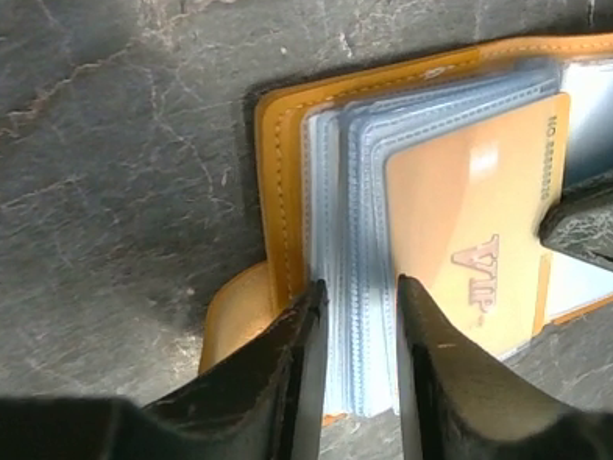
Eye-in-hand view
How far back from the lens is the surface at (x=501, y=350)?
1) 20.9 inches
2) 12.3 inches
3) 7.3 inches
3)
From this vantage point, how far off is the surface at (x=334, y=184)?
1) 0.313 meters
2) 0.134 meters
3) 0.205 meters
2)
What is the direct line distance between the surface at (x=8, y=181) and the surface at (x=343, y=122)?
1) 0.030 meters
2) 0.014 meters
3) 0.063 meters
3)
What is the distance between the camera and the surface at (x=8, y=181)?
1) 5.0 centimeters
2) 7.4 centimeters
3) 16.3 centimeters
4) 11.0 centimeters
4)
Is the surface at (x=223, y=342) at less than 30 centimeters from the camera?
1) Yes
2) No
1)
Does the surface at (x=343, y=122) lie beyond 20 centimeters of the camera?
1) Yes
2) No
2)
